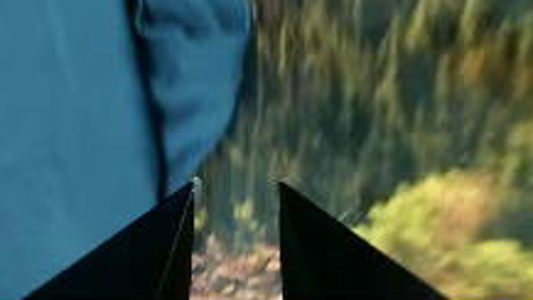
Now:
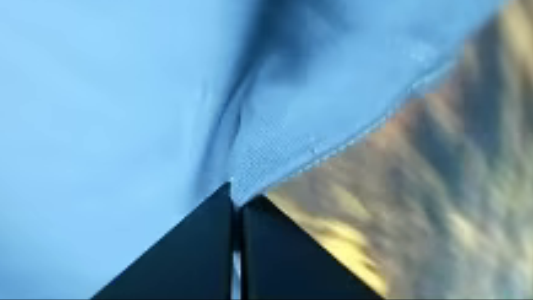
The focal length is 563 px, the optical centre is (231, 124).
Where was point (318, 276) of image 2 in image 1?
on the gripper
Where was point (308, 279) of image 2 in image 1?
on the gripper
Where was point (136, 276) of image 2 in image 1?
on the gripper
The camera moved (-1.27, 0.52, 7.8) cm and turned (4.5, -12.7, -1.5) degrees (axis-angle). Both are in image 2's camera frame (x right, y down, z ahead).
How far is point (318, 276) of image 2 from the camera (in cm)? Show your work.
Match in image 1: it moves with the camera, so can't triangulate
Estimated depth ~ 13.0 cm
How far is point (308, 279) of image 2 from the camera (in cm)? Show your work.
Match in image 1: it moves with the camera, so can't triangulate
Estimated depth ~ 12.9 cm
